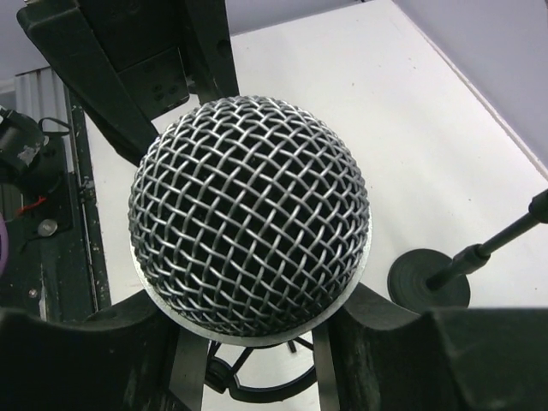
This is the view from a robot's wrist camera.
the spot at pixel (509,257) depth estimate - 489 millimeters.
the spot at pixel (116,212) depth estimate - 536 millimeters.
the spot at pixel (297,145) depth estimate - 81 millimeters.
the spot at pixel (288,241) depth estimate - 76 millimeters.
the spot at pixel (509,157) depth estimate - 566 millimeters.
